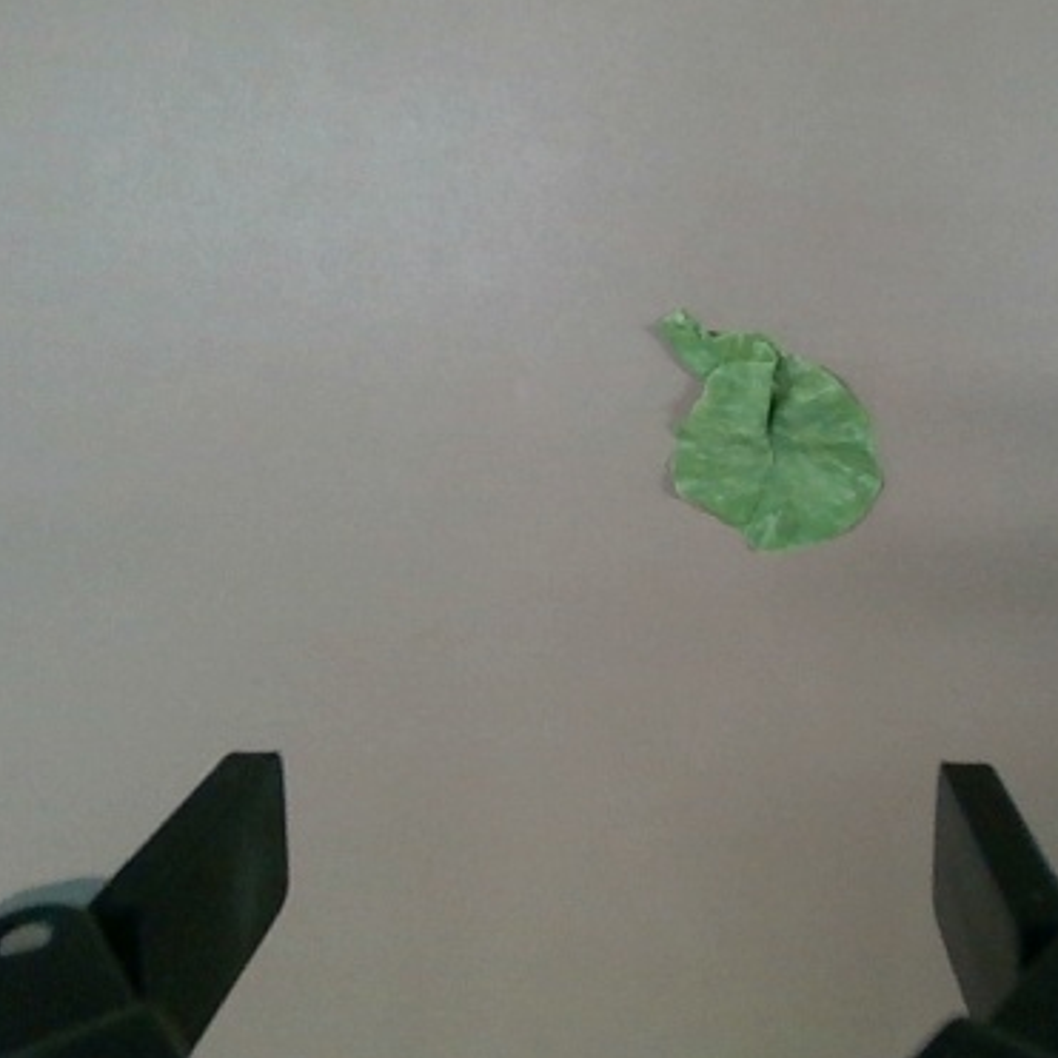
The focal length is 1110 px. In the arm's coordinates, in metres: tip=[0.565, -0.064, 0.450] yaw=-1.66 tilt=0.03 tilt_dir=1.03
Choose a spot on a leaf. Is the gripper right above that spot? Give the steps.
Leaf: at (777, 443)
Spot straight below the gripper: (687, 452)
Error right in the picture ≈ 0.049 m
Error up in the picture ≈ 0.004 m
Picture right, in the arm's axes = (cos(yaw), sin(yaw)) = (cos(-1.66), sin(-1.66)) = (-0.089, -0.996)
Picture up, in the arm's axes = (-sin(yaw), cos(yaw)) = (0.996, -0.089)
Move = error right × picture right + error up × picture up = 0.049 × (-0.089, -0.996) + 0.004 × (0.996, -0.089) = (0.000, -0.049) m
New position = tip + move = (0.565, -0.064) + (0.000, -0.049) = (0.565, -0.113) m
Distance to move = √(0.000² + (-0.049)²) = 0.049 m
Lined up (within 0.02 m)? 0.049 ≥ 0.02, so no
